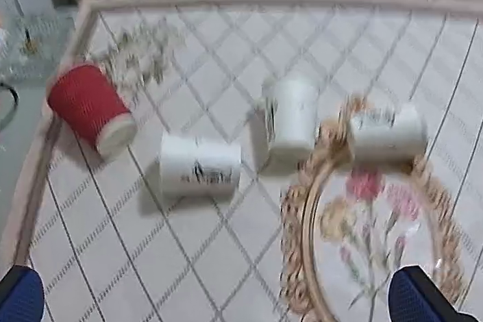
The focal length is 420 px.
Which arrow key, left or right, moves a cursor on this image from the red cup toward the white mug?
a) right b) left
a) right
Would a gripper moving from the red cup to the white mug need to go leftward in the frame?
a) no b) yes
a) no
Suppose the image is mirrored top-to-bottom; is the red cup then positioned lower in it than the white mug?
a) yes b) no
a) yes
